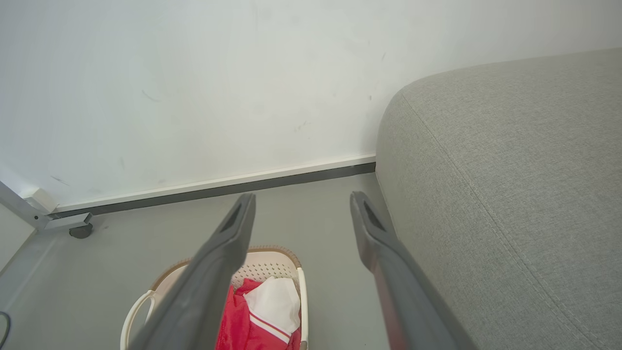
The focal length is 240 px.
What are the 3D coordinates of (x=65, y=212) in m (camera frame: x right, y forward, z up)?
(-0.917, 0.839, -0.078)

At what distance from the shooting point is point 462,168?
0.30 metres

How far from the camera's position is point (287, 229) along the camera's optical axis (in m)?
0.69

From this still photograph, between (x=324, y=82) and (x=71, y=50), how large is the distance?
0.61 meters

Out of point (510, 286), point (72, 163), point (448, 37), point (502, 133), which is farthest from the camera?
point (72, 163)

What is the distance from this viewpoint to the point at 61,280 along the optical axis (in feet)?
2.27

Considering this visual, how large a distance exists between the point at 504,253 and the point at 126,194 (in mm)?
1030

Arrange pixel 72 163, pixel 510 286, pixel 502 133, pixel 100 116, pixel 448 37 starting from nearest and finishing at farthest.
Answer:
1. pixel 510 286
2. pixel 502 133
3. pixel 448 37
4. pixel 100 116
5. pixel 72 163

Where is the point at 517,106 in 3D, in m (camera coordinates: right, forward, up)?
(0.284, 0.316, 0.118)

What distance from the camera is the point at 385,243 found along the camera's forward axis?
0.277 feet

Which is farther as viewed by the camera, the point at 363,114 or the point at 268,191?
the point at 268,191

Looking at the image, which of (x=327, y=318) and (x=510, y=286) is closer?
(x=510, y=286)

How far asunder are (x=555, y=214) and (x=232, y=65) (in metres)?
0.64

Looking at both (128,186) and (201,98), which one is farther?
(128,186)

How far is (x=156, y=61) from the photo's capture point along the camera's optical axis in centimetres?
54.8

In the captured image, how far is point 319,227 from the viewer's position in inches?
26.51

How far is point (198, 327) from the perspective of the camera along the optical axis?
0.202ft

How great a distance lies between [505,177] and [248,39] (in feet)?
1.83

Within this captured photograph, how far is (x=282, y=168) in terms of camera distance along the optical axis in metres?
0.77

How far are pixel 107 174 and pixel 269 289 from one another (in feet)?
2.27

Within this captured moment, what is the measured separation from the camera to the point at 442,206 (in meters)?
0.31

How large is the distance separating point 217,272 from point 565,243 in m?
0.28

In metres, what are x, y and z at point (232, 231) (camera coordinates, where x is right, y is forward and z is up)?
(-0.031, 0.091, -0.015)
